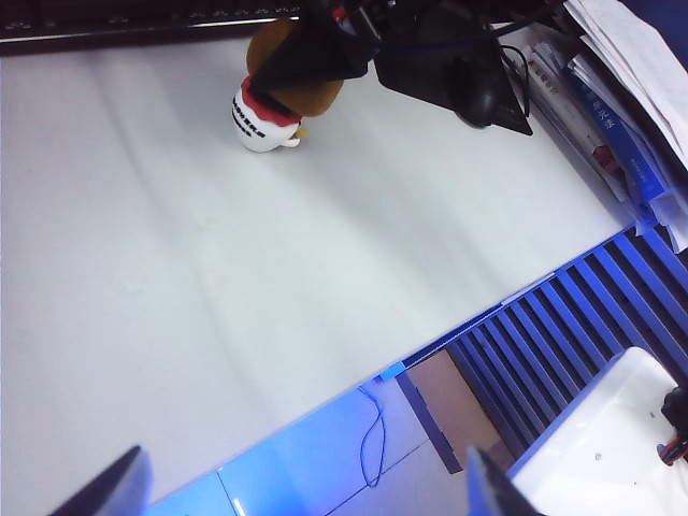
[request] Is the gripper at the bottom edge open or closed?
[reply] The gripper at the bottom edge looks open, with its two blurred fingertips far apart.
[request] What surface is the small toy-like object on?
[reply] It is on a plain white tabletop.
[request] Which is the far one, the spot at (483, 53) or the spot at (216, 128)?
[reply] the spot at (483, 53)
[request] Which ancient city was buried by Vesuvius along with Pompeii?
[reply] Herculaneum
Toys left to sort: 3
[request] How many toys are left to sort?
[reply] There are 3 toys left to sort.
[request] Which of the spot at (197, 115) and the spot at (554, 361) is at the front, depth-wise?
[reply] the spot at (197, 115)
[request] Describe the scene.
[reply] A white tabletop fills much of the view, with a black mechanical arm reaching in from the top over a small brown, red and white toy-like object. Papers and books are stacked at the upper right, beside blue slats. Below the table edge, a cable lies on a floor lit partly in blue.
[request] Tell me the distance from the viewpoint to the doll at (258, 119). Measure in metres. Roughly is fine.
[reply] 0.37 metres
